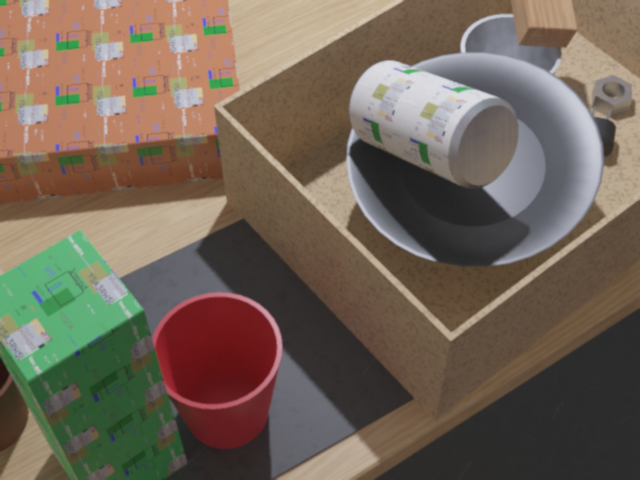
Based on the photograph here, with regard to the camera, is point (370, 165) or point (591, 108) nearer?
point (370, 165)

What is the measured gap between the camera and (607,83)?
927mm

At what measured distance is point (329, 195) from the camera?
876 millimetres

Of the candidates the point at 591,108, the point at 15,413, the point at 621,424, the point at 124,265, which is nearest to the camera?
the point at 15,413

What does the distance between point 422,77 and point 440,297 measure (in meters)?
0.176

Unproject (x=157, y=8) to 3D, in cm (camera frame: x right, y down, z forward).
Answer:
(-14.5, -20.7, 92.8)

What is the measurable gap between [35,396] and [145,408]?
0.101 metres

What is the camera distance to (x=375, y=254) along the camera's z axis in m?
0.842

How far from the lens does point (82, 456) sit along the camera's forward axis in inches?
24.92

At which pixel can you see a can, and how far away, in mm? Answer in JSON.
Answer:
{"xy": [434, 123], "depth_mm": 717}

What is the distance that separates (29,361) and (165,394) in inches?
4.71

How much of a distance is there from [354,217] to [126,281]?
19.4 cm

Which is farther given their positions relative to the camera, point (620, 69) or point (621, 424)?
point (621, 424)

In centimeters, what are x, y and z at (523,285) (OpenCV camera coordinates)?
(13.5, 3.0, 68.6)

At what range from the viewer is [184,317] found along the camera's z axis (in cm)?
71.4

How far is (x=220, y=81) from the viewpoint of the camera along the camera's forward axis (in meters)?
0.876

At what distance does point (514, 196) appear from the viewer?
0.795 metres

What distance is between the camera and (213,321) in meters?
0.730

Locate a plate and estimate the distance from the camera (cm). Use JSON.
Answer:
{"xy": [503, 208], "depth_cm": 79.1}
